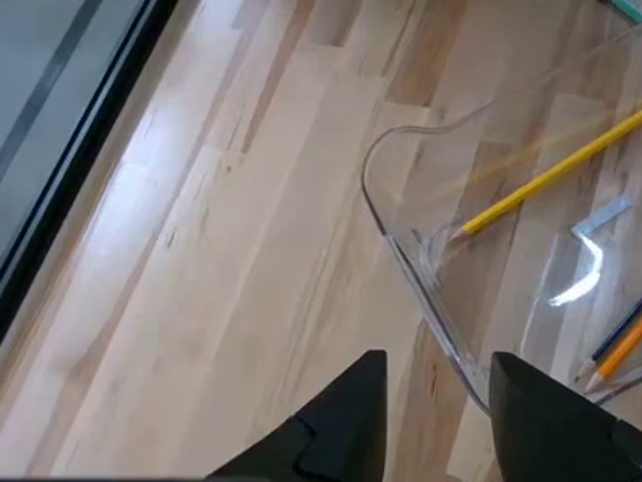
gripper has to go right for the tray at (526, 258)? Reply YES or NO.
YES
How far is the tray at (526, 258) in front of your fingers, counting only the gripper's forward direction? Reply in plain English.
About 24.2 cm.
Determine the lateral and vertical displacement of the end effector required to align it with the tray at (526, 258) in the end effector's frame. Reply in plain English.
It's 7.4 cm to the right and 4.7 cm down.
